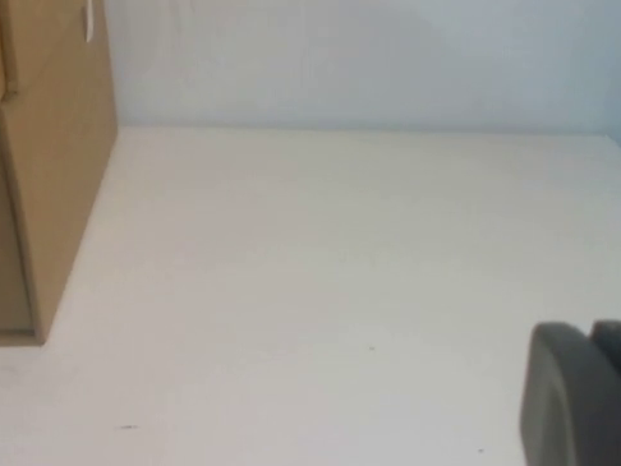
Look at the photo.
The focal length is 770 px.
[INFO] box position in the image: [44, 132]
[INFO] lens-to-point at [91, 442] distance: 0.36 m
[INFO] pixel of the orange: not in the image
